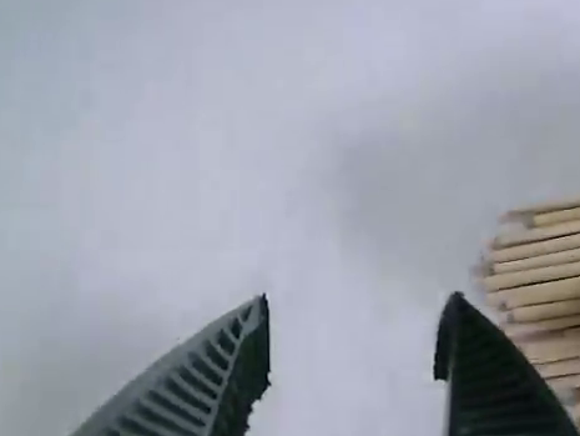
What's the distance from my viewpoint to the surface at x=541, y=154?
A: 16.4 cm
B: 10.6 cm
C: 25.3 cm
D: 39.1 cm
Answer: C
In this picture, how far from the camera is the surface at x=89, y=116?
A: 32.6 cm
B: 17.5 cm
Answer: A
Report the depth value at the surface at x=157, y=232.
A: 28.2 cm
B: 18.1 cm
Answer: A
delta depth the surface at x=131, y=324 vs the surface at x=334, y=399?
A: 3.5 cm
B: 7.1 cm
Answer: A
Report the depth value at the surface at x=61, y=246.
A: 6.1 cm
B: 29.1 cm
C: 13.3 cm
D: 63.8 cm
Answer: B
Where along the depth axis is the surface at x=186, y=324, counting from the camera?
A: 47.5 cm
B: 25.7 cm
C: 14.0 cm
Answer: B
